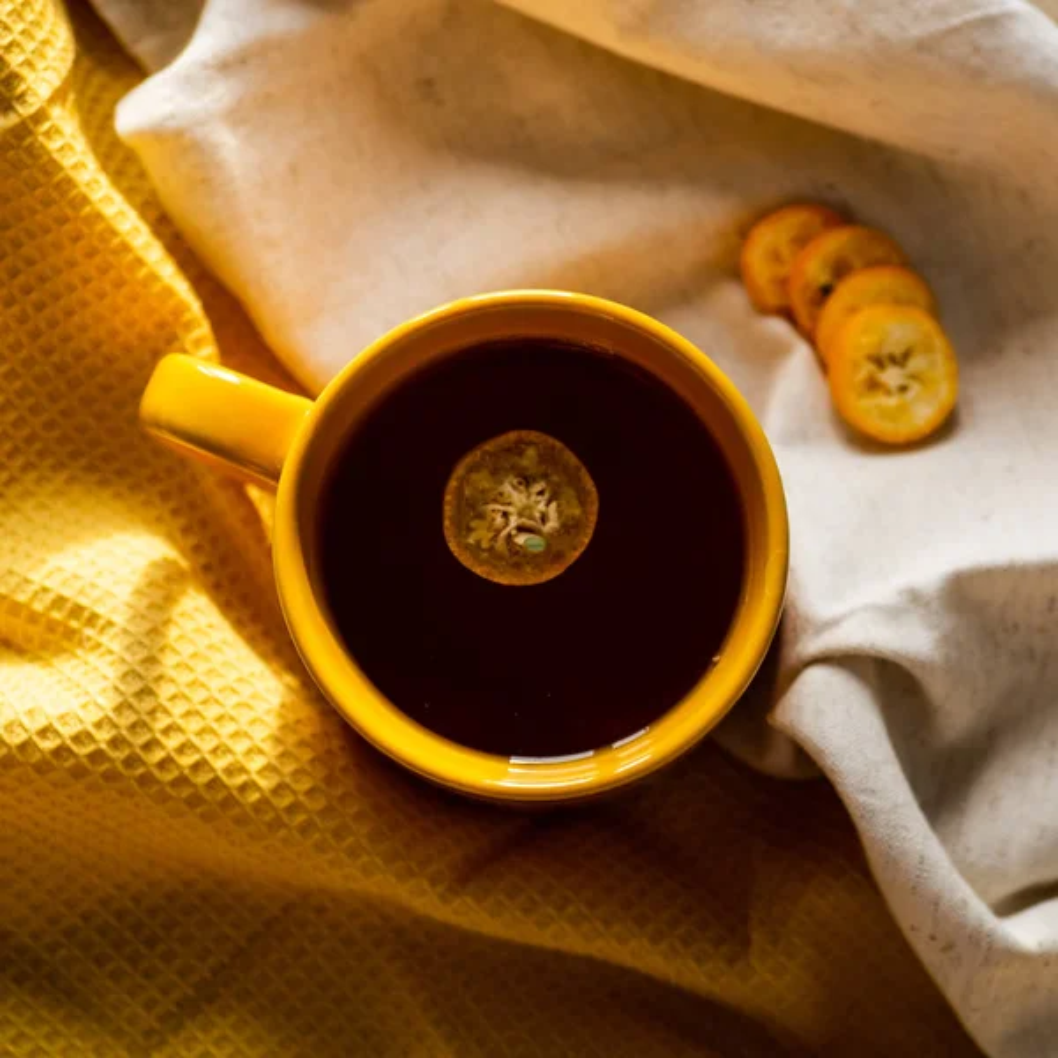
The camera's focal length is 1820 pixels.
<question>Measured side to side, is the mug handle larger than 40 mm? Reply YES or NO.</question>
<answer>NO</answer>
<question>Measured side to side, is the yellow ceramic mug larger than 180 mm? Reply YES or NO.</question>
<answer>NO</answer>
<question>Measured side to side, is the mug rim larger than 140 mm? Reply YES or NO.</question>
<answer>NO</answer>
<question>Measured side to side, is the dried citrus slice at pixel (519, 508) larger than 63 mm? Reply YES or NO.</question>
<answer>NO</answer>
